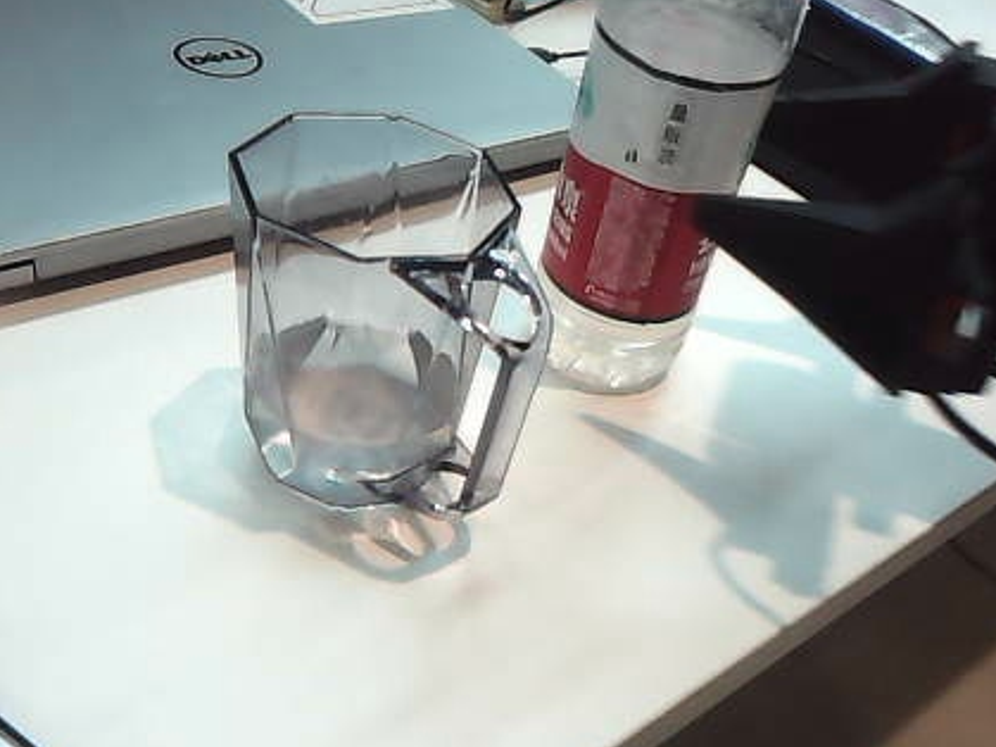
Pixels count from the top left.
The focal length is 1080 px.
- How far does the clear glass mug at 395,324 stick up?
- Roughly 4.1 inches.
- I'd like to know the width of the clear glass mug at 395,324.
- Roughly 3.5 inches.
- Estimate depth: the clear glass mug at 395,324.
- Roughly 11.5 inches.
